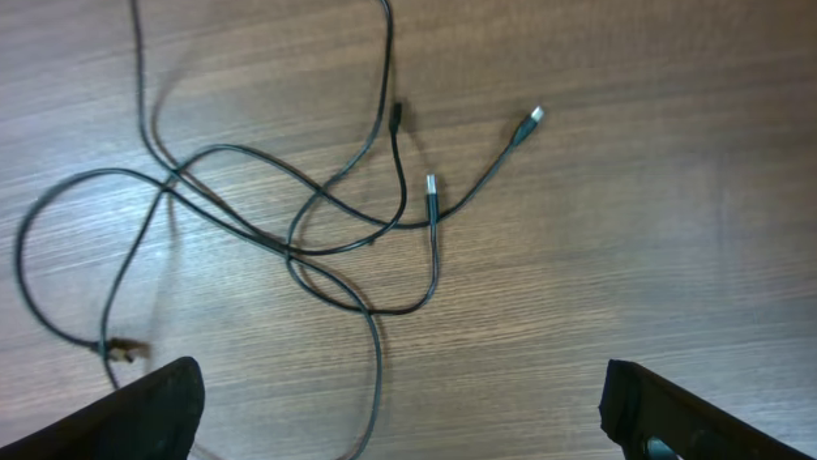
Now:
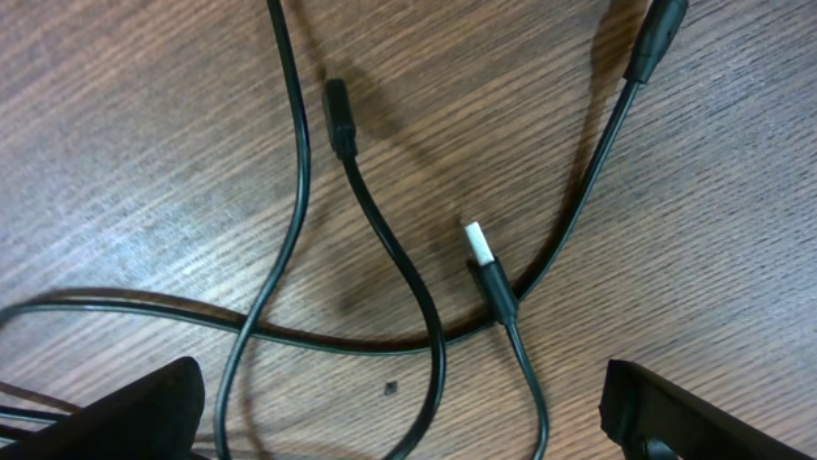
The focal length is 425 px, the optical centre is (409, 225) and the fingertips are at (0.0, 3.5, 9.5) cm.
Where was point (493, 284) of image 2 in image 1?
[431, 203]
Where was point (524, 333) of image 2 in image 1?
[438, 236]
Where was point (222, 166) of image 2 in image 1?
[337, 120]
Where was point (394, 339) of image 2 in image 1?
[382, 220]
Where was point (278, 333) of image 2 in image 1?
[333, 199]
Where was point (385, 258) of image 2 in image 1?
[391, 182]
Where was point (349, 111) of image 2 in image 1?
[400, 116]
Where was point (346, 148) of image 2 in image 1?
[394, 129]
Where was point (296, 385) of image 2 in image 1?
[329, 227]
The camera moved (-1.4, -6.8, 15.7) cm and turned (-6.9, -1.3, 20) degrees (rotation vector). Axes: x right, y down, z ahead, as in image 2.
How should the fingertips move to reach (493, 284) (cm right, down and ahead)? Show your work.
In image 1: (431, 203)
Lens distortion: small
Corrected for the turn = (431, 203) rotated by (6.9, 1.3, -20) degrees = (423, 144)
Parallax in y = 144 − 284 = -140 px
Pixels from centre = 144 − 225 = -81 px
Depth = (focal length × move down − pixels from centre × move ahead) ÷ parallax = (425 × (-6.8) − (-81) × 15.7) ÷ (-140) = (-2890 − (-1271.7)) ÷ (-140) = -1618.3 ÷ (-140) = 11.6 cm
Right of the camera = (x − centre x) × depth ÷ focal length = (493 − 409) × 11.6 ÷ 425 = 2.3 cm
Down from the camera = (y − centre y) × depth ÷ focal length = (284 − 225) × 11.6 ÷ 425 = 1.6 cm
From the fingertips = (right, down, depth) − fingertips = (2.3, 1.6, 11.6) − (0.0, 3.5, 9.5) = (2.3, -1.9, 2.1) cm
Between the fingers? no
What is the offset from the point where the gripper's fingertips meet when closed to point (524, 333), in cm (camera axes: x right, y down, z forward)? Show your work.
In image 1: (438, 236)
Lens distortion: small
Corrected for the turn = (438, 236) rotated by (6.9, 1.3, -20) degrees = (441, 173)
Parallax in y = 173 − 333 = -160 px
Pixels from centre = 173 − 225 = -52 px
Depth = (focal length × move down − pixels from centre × move ahead) ÷ parallax = (425 × (-6.8) − (-52) × 15.7) ÷ (-160) = (-2890 − (-816.4)) ÷ (-160) = -2073.6 ÷ (-160) = 13.0 cm
Right of the camera = (x − centre x) × depth ÷ focal length = (524 − 409) × 13.0 ÷ 425 = 3.5 cm
Down from the camera = (y − centre y) × depth ÷ focal length = (333 − 225) × 13.0 ÷ 425 = 3.3 cm
From the fingertips = (right, down, depth) − fingertips = (3.5, 3.3, 13.0) − (0.0, 3.5, 9.5) = (3.5, -0.2, 3.5) cm
Between the fingers? no
